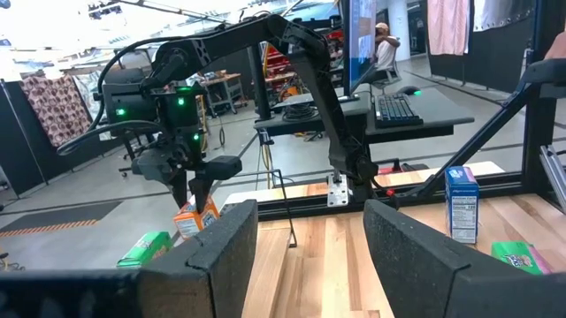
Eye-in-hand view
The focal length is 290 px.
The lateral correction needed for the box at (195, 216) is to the left.
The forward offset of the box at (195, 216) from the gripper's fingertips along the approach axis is 33.2 centimetres.
